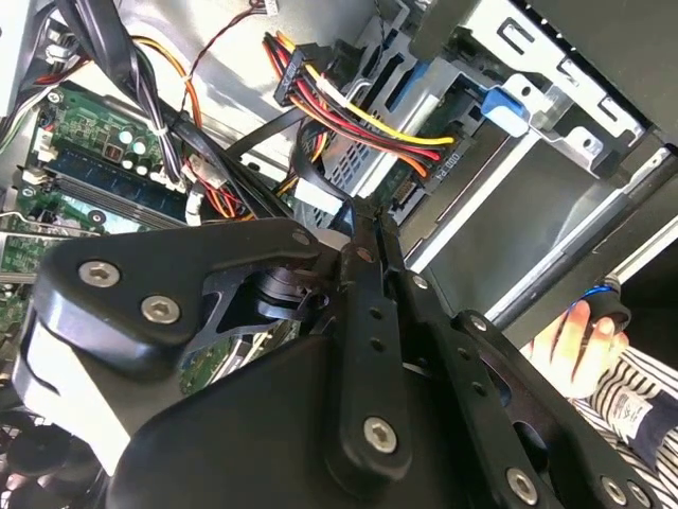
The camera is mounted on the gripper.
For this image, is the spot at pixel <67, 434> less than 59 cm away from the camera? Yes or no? Yes.
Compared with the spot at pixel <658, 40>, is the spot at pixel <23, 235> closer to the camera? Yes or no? No.
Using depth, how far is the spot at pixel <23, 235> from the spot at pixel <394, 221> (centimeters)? Approx. 25.4 cm.
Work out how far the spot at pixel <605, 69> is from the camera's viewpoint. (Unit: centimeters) Approx. 12.4 cm.
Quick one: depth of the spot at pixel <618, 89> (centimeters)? Approx. 12.9 cm.
